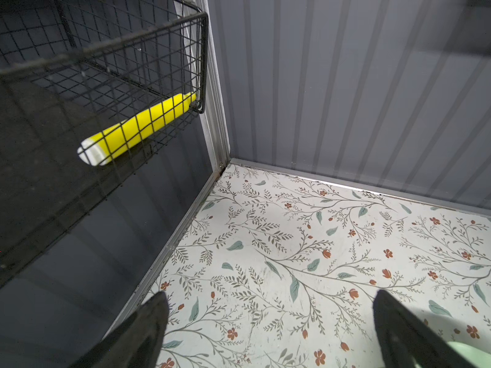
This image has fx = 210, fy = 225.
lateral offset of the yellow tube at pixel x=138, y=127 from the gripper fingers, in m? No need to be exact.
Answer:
0.09 m left to line up with the yellow tube at pixel x=138, y=127.
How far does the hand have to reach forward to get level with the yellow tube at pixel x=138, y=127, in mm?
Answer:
Estimated 81 mm.
